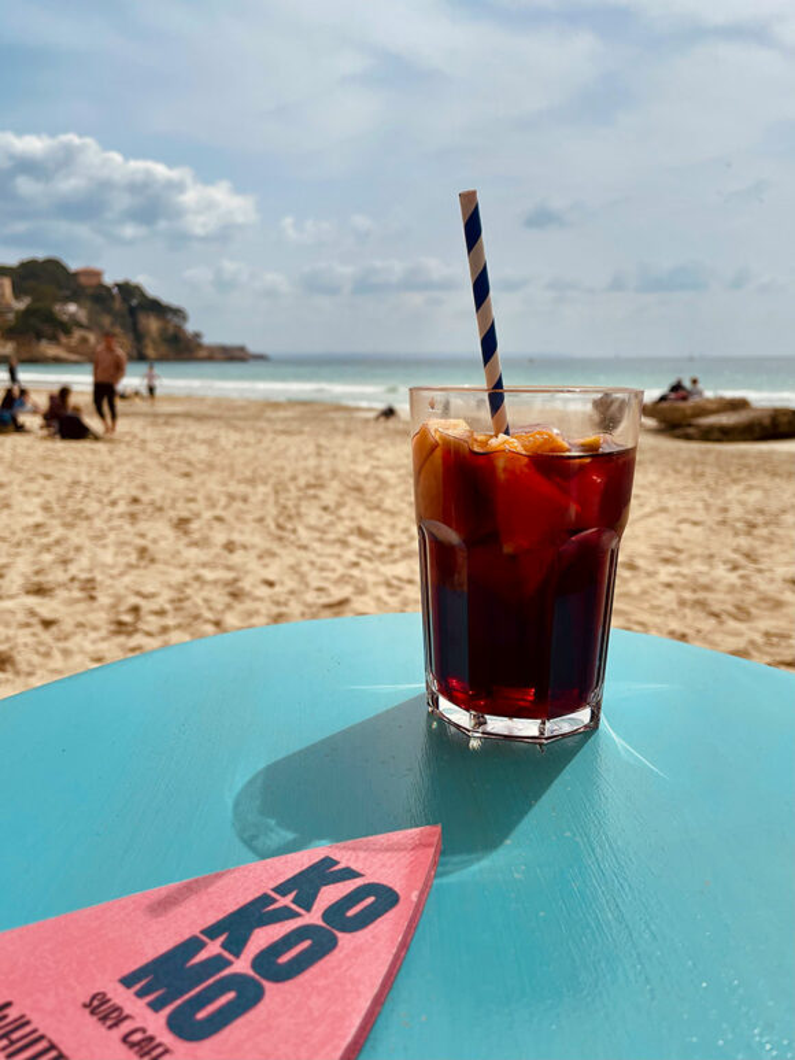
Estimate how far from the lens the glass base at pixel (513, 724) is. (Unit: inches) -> 15.1 in
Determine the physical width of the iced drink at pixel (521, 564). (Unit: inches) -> 3.1 in
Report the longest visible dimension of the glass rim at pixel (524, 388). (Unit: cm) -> 8.8 cm
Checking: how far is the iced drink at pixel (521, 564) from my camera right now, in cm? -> 39.4 cm
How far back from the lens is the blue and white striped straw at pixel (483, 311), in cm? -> 38.4 cm
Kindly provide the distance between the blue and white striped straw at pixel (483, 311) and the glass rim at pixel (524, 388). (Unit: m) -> 0.044 m
